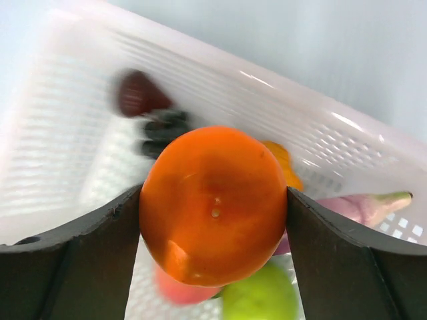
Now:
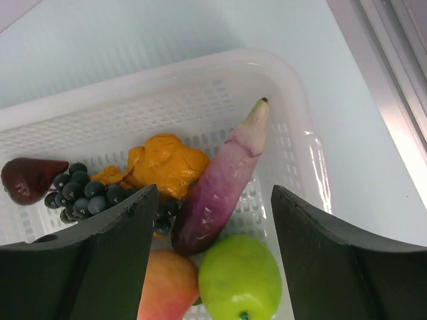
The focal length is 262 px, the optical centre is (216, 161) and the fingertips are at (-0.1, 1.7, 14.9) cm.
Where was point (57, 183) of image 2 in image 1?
[164, 118]
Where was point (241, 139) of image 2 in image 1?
[366, 208]
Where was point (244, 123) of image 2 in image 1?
[377, 198]
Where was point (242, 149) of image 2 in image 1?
[359, 215]
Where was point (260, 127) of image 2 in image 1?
[390, 210]
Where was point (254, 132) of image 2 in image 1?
[381, 211]
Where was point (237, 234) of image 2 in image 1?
[282, 269]
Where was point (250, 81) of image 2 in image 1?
[413, 173]
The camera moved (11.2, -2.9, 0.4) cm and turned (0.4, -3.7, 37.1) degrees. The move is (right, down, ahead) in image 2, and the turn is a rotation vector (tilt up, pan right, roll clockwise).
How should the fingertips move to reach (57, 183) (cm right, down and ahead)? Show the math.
Match in image 1: (164, 118)
Lens distortion: small
Without the rotation = (164, 118) rotated by (-0.4, 3.7, -37.1) degrees = (166, 155)
Shift in x = 166 - 57 = 109 px
Pixels from centre = 166 - 216 = -50 px
Depth = (focal length * move right - pixels from centre * move ahead) / shift = (262 * 11.2 - (-50) * 0.4) / 109 = (2934.4 - (-20)) / 109 = 2954.4 / 109 = 27.1 cm
Right of the camera ≈ -16.7 cm
Down from the camera ≈ 2.2 cm
From the fingertips = (right, down, depth) - fingertips = (-16.7, 2.2, 27.1) - (-0.1, 1.7, 14.9) = (-16.6, 0.5, 12.2) cm
If I closed now, would that point be between the fingertips? no
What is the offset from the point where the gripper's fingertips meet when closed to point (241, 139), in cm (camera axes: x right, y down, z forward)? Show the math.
Match in image 1: (366, 208)
Lens distortion: small
Without the rotation = (366, 208) rotated by (-0.4, 3.7, -37.1) degrees = (387, 102)
Shift in x = 387 - 241 = 146 px
Pixels from centre = 387 - 216 = 171 px
Depth = (focal length * move right - pixels from centre * move ahead) / shift = (262 * 11.2 - 171 * 0.4) / 146 = (2934.4 - 68.4) / 146 = 2866 / 146 = 19.6 cm
Right of the camera = (x - centre x) * depth / focal length = (241 - 216) * 19.6 / 262 = 1.9 cm
Down from the camera = (y - centre y) * depth / focal length = (139 - 161) * 19.6 / 262 = -1.6 cm
From the fingertips = (right, down, depth) - fingertips = (1.9, -1.6, 19.6) - (-0.1, 1.7, 14.9) = (2.0, -3.3, 4.7) cm
If I closed now, would that point be between the fingertips? no
